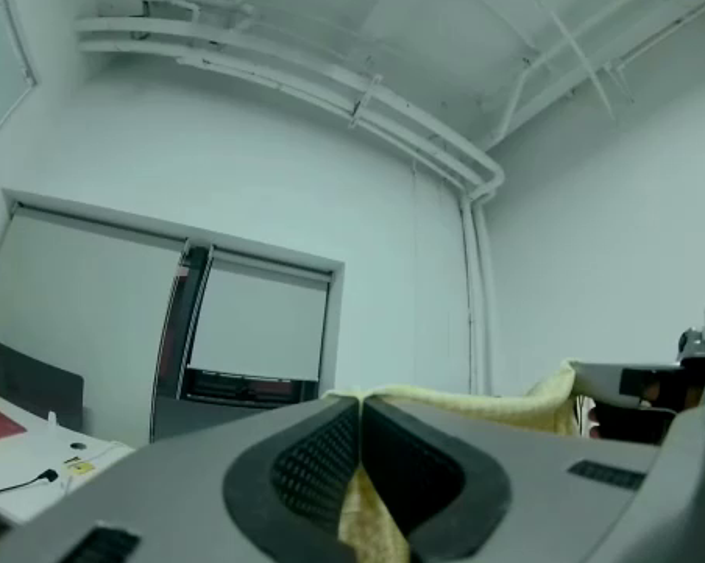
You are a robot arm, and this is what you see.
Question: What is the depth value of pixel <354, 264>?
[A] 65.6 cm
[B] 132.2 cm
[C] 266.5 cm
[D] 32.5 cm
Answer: B

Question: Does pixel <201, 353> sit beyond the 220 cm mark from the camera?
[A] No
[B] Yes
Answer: A

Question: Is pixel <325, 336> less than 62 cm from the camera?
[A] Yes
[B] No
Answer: B

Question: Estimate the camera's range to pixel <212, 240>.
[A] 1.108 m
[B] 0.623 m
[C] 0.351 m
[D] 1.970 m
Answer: A

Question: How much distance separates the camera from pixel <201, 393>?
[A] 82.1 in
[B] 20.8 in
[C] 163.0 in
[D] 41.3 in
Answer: D

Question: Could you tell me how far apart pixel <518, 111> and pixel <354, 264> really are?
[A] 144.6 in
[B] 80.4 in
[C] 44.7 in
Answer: B

